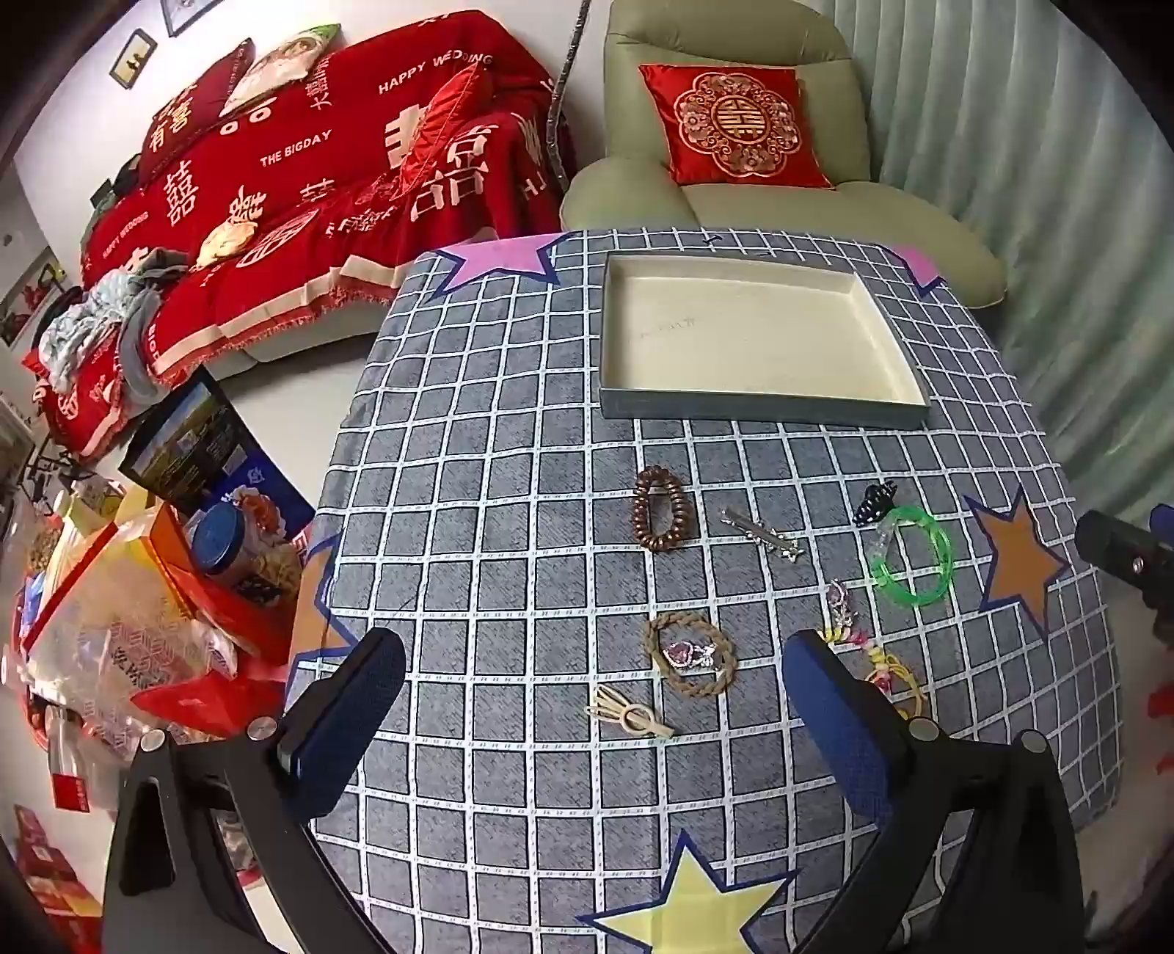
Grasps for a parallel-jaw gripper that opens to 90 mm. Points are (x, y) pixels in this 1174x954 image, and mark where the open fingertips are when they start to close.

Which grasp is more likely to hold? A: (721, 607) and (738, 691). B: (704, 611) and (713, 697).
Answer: B

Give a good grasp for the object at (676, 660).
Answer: [[705, 610], [710, 699]]

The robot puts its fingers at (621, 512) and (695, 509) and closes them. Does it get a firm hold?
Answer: Yes

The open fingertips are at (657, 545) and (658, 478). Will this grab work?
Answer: No

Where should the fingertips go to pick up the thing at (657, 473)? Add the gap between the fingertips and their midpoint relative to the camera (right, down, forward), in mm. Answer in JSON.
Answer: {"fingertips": [[614, 510], [701, 509]], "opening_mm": 60, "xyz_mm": [45, 5, 312]}

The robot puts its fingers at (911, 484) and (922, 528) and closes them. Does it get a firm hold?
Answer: No

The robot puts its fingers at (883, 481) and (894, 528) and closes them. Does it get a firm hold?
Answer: Yes

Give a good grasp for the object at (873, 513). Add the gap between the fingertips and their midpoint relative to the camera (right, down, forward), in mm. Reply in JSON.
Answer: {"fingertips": [[882, 478], [886, 532]], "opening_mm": 47, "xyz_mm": [224, 2, 295]}

